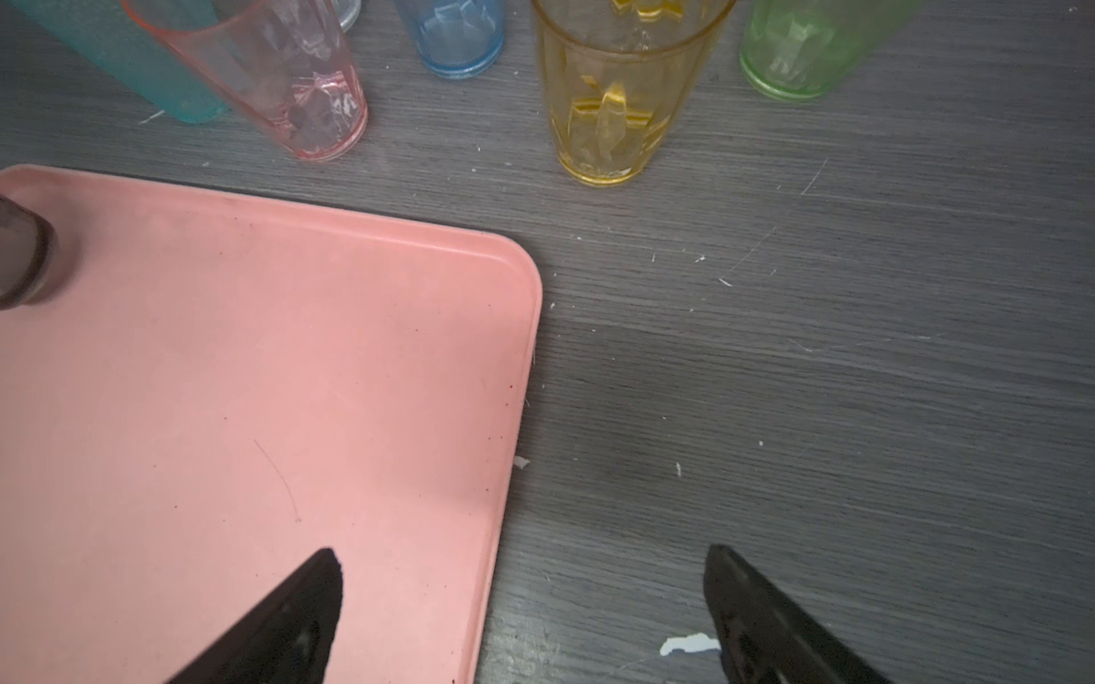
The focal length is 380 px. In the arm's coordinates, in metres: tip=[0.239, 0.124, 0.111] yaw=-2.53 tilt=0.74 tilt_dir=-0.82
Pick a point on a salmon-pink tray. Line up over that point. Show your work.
Salmon-pink tray: pixel (264, 378)
Going straight down, the gripper lands at: (549, 507)
Error right in the picture: about -0.158 m
Error up in the picture: about 0.063 m
Picture right, in the arm's axes = (cos(yaw), sin(yaw)) = (cos(-2.53), sin(-2.53)) = (-0.819, -0.574)
Picture up, in the arm's axes = (-sin(yaw), cos(yaw)) = (0.574, -0.819)
Move = error right * picture right + error up * picture up = -0.158 * (-0.819, -0.574) + 0.063 * (0.574, -0.819) = (0.166, 0.039) m
Goal = tip + move = (0.239, 0.124) + (0.166, 0.039) = (0.405, 0.163) m
Length of the move = sqrt(0.166^2 + 0.039^2) = 0.171 m
Lined up to begin with (within 0.02 m)? 0.171 >= 0.02, so no
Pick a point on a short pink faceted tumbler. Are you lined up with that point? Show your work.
Short pink faceted tumbler: pixel (268, 51)
Going straight down, the gripper lands at: (549, 507)
Error right in the picture: about -0.123 m
Error up in the picture: about 0.197 m
Picture right, in the arm's axes = (cos(yaw), sin(yaw)) = (cos(-2.53), sin(-2.53)) = (-0.819, -0.574)
Picture up, in the arm's axes = (-sin(yaw), cos(yaw)) = (0.574, -0.819)
Move = error right * picture right + error up * picture up = -0.123 * (-0.819, -0.574) + 0.197 * (0.574, -0.819) = (0.214, -0.091) m
Goal = tip + move = (0.239, 0.124) + (0.214, -0.091) = (0.453, 0.033) m
Length of the move = sqrt(0.214^2 + (-0.091)^2) = 0.233 m
Lined up (within 0.02 m)? 0.233 >= 0.02, so no
